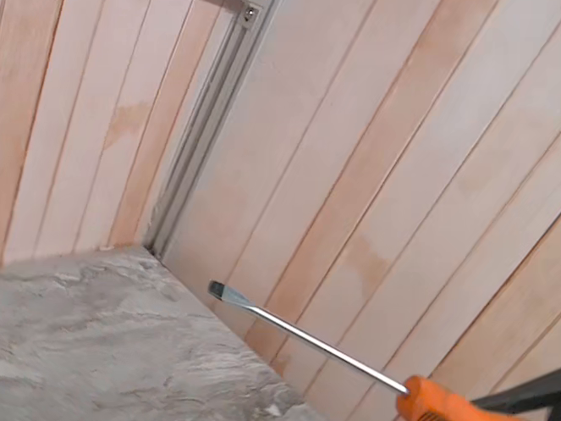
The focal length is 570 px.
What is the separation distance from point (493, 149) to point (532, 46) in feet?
0.34

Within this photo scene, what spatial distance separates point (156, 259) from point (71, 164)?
20.4 cm

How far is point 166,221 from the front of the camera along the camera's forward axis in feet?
2.95

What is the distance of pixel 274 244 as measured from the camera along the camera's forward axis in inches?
33.26

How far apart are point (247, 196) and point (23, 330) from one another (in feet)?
1.26

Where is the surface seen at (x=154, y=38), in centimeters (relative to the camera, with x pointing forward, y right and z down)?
(72.5, -15.9, -18.9)

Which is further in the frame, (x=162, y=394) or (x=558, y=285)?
(x=558, y=285)

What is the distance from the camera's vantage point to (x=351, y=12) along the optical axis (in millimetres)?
783

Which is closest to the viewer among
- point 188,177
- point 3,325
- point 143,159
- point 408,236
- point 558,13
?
point 3,325

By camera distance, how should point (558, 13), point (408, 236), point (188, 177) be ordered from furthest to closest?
point (188, 177), point (408, 236), point (558, 13)

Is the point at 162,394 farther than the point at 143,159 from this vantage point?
No

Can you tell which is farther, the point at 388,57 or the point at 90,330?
the point at 388,57

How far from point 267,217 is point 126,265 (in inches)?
8.45

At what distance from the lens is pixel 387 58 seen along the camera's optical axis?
2.515 ft

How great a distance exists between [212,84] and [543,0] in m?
0.41

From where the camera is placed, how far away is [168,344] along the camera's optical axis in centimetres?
69.4

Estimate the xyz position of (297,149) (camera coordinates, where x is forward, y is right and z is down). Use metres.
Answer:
(0.823, 0.017, -0.071)

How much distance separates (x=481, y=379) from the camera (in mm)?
729

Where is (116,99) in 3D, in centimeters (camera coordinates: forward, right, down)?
(72.0, -20.8, -12.4)

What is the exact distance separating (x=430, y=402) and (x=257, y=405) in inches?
18.54

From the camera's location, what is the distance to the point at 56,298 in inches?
25.65

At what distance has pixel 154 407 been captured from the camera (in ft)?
1.91

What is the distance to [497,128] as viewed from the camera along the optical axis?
2.346 feet
